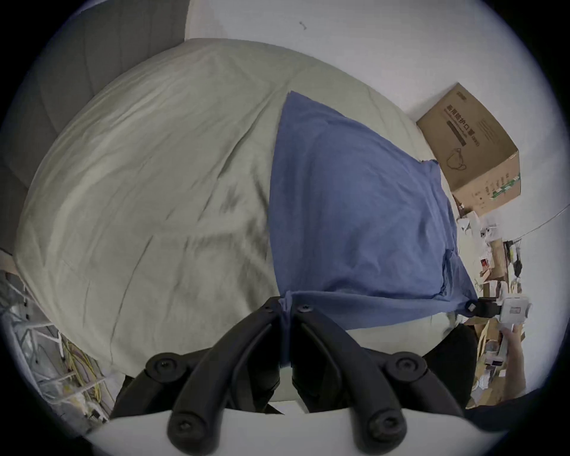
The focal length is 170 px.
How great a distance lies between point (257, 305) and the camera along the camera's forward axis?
0.157m

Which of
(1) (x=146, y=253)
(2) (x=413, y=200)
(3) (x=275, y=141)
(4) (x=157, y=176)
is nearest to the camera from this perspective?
(1) (x=146, y=253)

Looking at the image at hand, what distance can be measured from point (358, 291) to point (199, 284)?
7.42 inches

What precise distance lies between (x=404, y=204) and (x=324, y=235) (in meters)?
0.229

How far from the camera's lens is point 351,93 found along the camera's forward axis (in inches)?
17.92

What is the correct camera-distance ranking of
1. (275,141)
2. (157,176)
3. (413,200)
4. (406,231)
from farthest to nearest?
1. (413,200)
2. (406,231)
3. (275,141)
4. (157,176)

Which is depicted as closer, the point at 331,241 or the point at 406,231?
the point at 331,241

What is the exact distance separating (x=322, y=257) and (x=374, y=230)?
0.338ft

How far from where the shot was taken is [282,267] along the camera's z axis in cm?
17.8

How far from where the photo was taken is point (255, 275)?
16.6 cm

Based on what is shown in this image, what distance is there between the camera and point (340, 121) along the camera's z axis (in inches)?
12.67

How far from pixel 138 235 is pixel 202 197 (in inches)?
3.36

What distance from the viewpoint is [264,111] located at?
0.257 metres

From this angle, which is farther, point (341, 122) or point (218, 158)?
point (341, 122)

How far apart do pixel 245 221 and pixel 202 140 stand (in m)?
0.138

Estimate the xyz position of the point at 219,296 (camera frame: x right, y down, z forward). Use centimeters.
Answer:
(-6.4, 6.6, 14.7)

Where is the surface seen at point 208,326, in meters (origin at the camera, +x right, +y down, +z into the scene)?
(-0.074, 0.094, 0.134)

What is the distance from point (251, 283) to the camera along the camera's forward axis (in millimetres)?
162

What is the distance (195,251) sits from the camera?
0.153 meters

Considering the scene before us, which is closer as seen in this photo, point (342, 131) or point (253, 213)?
point (253, 213)

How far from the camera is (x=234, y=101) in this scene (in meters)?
0.246

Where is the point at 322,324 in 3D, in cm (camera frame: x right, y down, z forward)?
(1.9, 4.8, 7.4)

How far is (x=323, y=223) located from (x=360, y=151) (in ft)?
0.646
